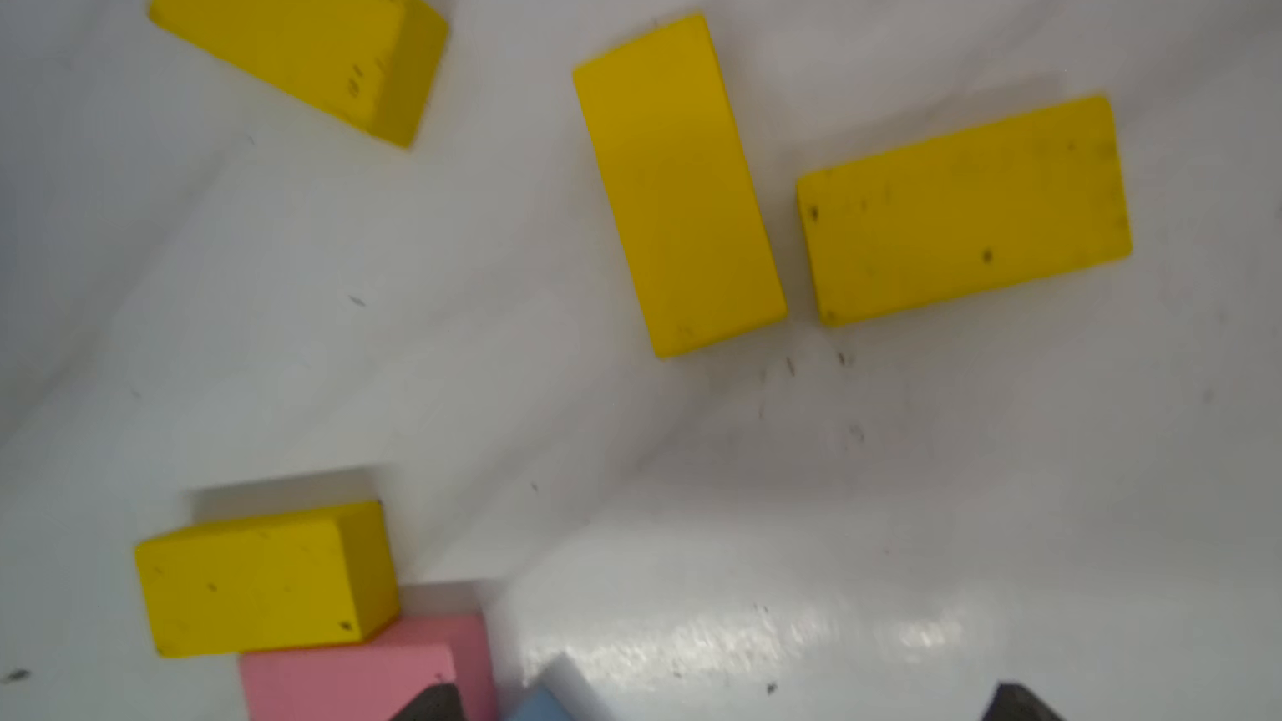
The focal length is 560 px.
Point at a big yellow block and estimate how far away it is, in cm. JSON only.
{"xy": [262, 583], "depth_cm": 14.2}
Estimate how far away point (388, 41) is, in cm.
12.4
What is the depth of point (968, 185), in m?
0.113
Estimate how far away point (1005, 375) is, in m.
0.131
